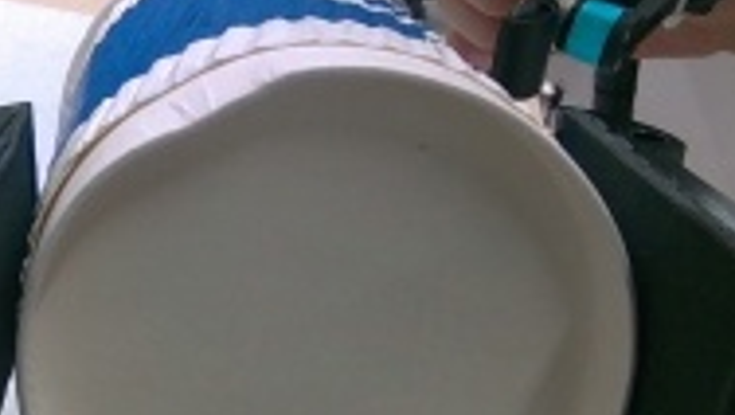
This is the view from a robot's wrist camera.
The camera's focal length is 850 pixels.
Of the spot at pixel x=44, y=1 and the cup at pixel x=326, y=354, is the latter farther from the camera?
no
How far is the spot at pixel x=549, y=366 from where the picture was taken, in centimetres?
Somewhere near 8.5 cm.
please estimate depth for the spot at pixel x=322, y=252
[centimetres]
About 7.9 cm from the camera.
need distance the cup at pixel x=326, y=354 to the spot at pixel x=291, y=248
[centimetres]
My estimate is 1.1 cm.
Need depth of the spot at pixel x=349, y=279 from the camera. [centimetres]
Roughly 8.0 cm.
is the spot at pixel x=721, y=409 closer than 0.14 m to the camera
yes
